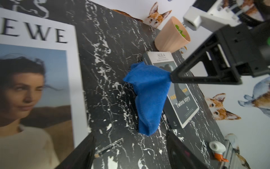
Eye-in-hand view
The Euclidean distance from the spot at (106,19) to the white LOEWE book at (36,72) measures twenty-seven centimetres.
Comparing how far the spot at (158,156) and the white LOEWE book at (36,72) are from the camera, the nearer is the white LOEWE book at (36,72).
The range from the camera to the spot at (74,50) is twenty-three centimetres.
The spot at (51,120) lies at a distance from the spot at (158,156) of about twenty-six centimetres.
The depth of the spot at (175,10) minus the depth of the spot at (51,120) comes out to thirty-seven centimetres.
